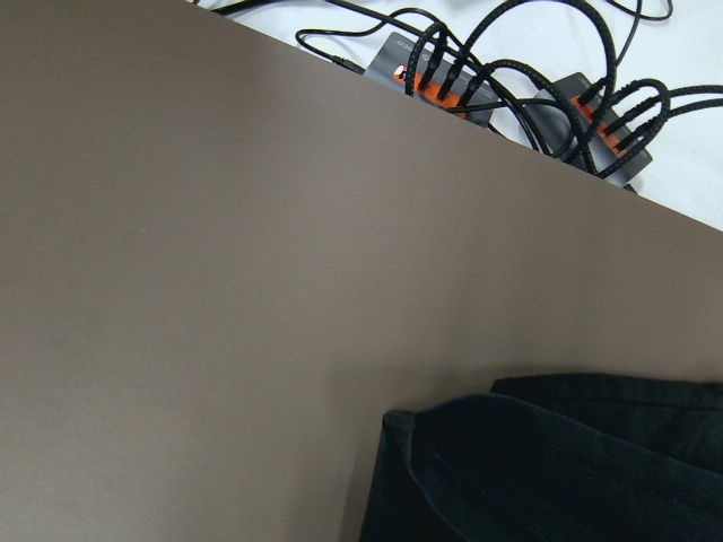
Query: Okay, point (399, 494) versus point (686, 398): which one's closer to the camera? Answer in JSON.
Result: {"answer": "point (399, 494)"}
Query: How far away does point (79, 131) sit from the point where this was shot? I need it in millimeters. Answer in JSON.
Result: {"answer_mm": 260}
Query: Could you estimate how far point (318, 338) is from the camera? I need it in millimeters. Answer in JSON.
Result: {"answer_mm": 256}
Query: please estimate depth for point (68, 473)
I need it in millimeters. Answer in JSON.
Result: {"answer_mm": 215}
